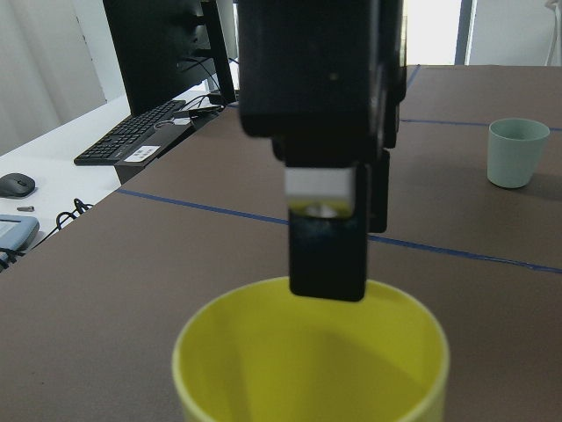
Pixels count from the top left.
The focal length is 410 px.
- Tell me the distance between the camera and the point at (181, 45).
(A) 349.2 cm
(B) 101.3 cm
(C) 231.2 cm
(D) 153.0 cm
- B
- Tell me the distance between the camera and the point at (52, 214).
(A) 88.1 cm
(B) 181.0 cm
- A
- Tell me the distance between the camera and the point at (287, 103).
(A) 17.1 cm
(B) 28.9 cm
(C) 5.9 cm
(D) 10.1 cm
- D
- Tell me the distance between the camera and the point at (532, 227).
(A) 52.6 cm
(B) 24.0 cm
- A
